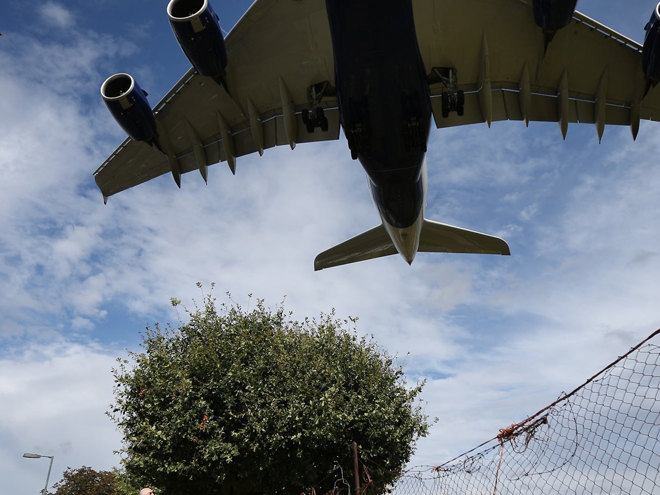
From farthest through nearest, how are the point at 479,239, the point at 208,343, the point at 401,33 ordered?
1. the point at 208,343
2. the point at 479,239
3. the point at 401,33

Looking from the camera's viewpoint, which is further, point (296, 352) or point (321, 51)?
point (296, 352)

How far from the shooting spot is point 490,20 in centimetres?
997

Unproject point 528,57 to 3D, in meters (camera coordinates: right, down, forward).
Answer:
(3.69, -3.56, 10.54)

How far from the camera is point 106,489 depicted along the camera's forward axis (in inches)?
1288

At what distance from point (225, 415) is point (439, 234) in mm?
7896

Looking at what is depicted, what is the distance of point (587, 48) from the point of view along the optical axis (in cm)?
1030

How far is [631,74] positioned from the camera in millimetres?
10354

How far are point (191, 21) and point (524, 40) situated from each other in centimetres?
610

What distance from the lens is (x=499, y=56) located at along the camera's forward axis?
10.6m

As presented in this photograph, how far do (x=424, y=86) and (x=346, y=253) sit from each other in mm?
6238

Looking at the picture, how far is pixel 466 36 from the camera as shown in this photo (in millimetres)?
10200

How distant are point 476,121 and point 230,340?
948 centimetres

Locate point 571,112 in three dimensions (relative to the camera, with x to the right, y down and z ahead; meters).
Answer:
(4.81, -2.68, 11.23)

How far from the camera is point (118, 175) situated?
1157cm

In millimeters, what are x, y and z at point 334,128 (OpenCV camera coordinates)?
(26, -2605, 11791)

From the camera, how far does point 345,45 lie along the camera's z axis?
7537 millimetres

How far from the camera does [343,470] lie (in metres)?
16.3

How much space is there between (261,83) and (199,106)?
4.93 feet

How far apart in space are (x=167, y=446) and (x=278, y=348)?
4.31 meters

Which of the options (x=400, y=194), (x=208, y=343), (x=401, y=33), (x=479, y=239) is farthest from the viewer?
(x=208, y=343)

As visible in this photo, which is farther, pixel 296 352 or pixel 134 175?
pixel 296 352
